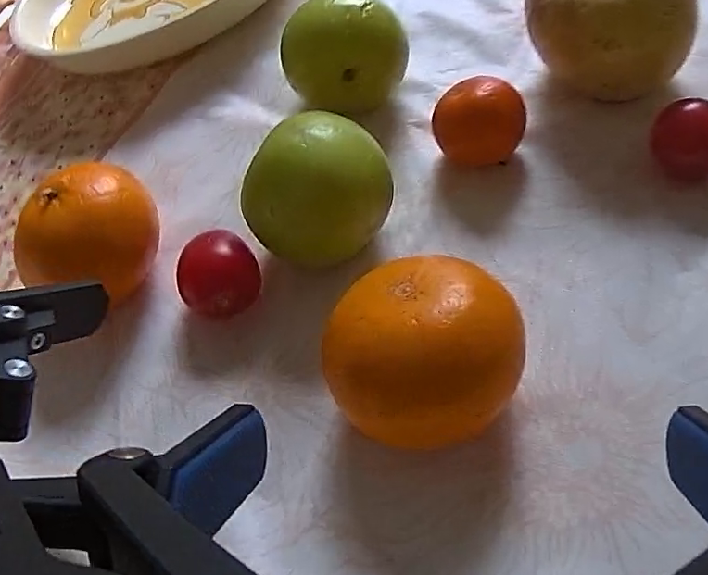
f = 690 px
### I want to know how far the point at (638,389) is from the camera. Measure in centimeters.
20.0 cm.

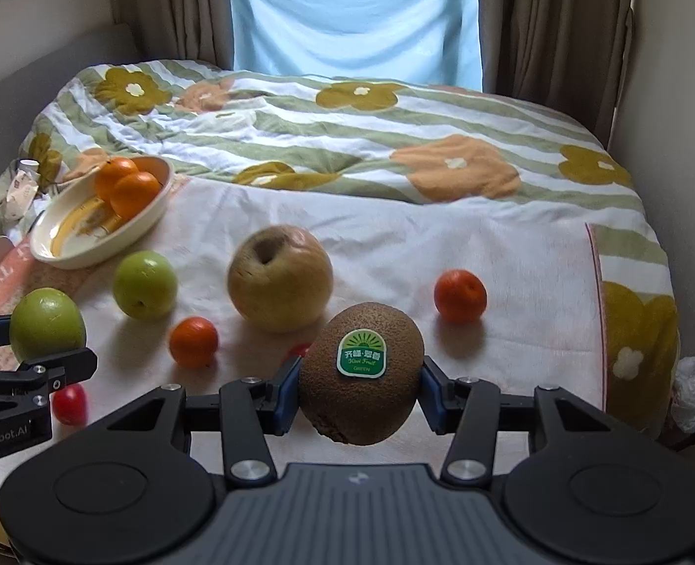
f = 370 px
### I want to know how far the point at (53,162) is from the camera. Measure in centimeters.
82.5 cm.

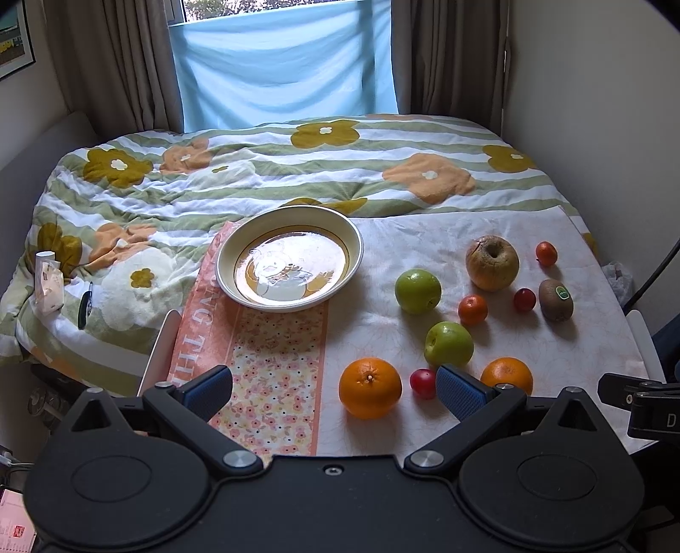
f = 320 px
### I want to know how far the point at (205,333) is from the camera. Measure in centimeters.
37.6 cm.

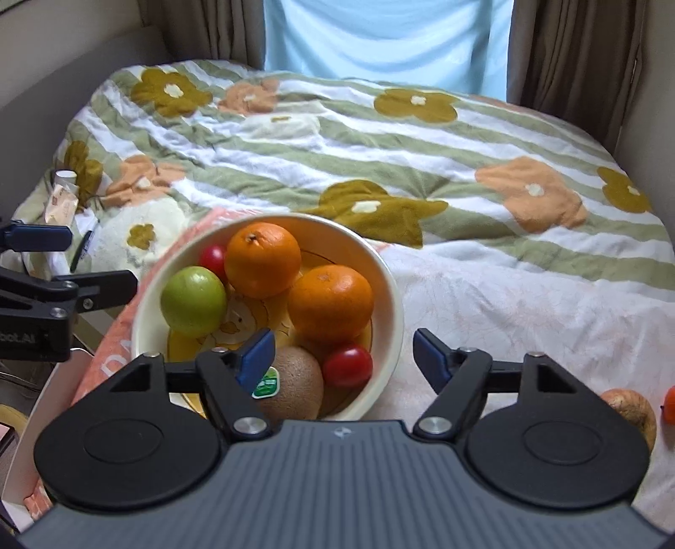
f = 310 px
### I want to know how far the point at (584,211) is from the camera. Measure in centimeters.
57.7 cm.

